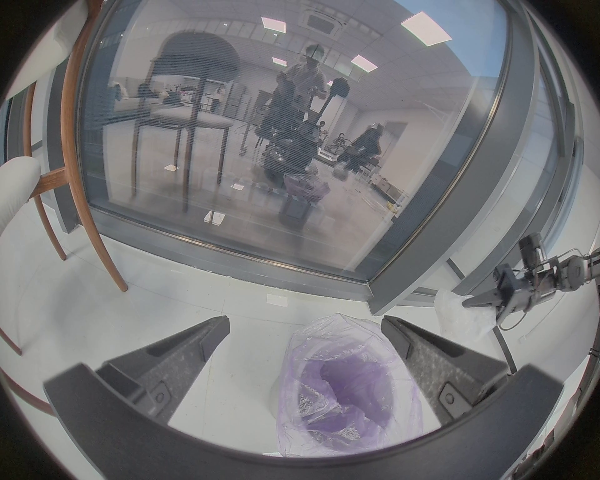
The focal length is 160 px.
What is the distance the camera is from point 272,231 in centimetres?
58.5

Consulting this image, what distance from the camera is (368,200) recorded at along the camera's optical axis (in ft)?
1.740

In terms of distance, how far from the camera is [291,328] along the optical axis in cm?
52.7

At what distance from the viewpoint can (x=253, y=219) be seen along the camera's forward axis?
21.78 inches

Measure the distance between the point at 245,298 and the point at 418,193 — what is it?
2.427ft

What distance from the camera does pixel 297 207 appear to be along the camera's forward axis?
53.5 centimetres

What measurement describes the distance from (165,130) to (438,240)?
0.989m

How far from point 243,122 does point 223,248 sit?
449 mm

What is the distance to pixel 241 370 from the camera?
0.355 m

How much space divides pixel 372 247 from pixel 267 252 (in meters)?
0.435

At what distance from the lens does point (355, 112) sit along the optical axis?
36.1 cm

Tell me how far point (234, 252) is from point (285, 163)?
0.386 meters

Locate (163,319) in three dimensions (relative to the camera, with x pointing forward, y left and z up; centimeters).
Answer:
(35.6, 39.5, -23.1)

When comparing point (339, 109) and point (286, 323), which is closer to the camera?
point (339, 109)

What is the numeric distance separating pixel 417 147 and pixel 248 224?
637mm

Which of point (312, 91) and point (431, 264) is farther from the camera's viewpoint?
point (431, 264)

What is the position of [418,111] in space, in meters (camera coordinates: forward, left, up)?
(0.342, -0.364, 0.392)

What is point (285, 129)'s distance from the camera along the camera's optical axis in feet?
1.272

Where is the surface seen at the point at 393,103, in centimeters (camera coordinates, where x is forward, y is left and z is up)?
(33.8, -27.0, 39.1)

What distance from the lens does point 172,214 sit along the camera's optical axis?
0.511m

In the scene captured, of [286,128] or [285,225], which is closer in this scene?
[286,128]
